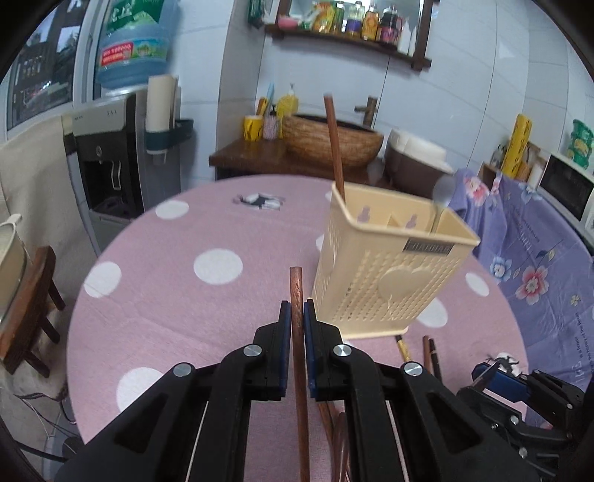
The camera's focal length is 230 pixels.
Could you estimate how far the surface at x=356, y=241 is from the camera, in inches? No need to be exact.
6 in
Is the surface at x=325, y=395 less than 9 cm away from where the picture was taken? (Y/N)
Y
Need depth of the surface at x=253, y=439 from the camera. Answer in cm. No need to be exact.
14 cm
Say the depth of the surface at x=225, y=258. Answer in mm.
320 mm
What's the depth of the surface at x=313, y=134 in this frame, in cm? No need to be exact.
64 cm
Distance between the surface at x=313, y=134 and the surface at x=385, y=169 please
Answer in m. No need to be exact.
0.33 m
